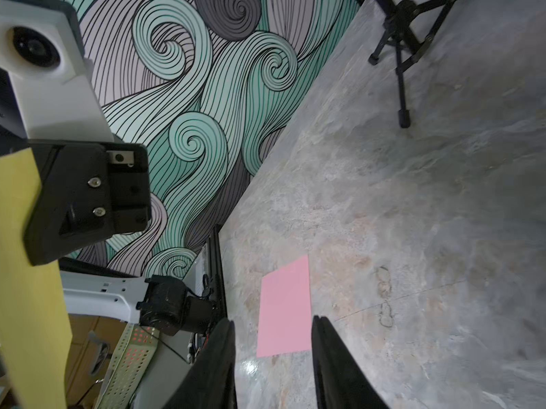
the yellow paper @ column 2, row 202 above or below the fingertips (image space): above
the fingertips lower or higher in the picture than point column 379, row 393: higher
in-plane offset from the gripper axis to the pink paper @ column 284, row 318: right 21 mm; down 205 mm
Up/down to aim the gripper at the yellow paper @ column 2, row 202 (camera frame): up
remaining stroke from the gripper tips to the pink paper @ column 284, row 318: 167 mm
